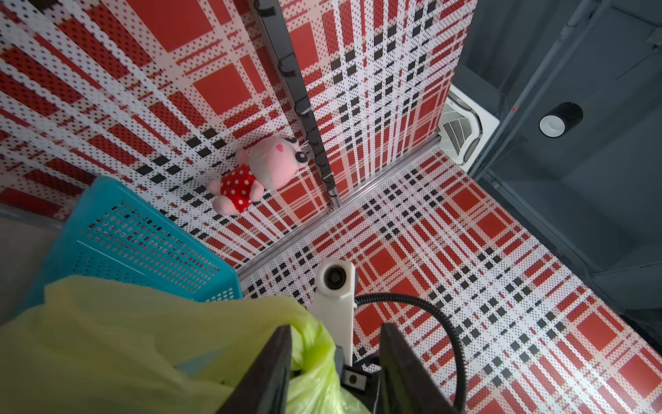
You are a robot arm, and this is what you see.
[request] In the actual world, the spot at pixel [95, 29] is how far from the spot at pixel [588, 372]? Roughly is fine. Say it as you would aloud.
[reply] One hundred seventeen centimetres
[request] Estimate the camera's range to the spot at pixel [438, 99]. Roughly is fine. Say it as you would aloud.
[reply] Seventy-six centimetres
[request] Looking at this photo, is the spot at pixel [283, 286] or the spot at pixel [95, 29] farther from where the picture was taken?
[reply] The spot at pixel [283, 286]
[request] Does the spot at pixel [602, 314] or the spot at pixel [216, 49] sit farther from the camera?
[reply] The spot at pixel [602, 314]
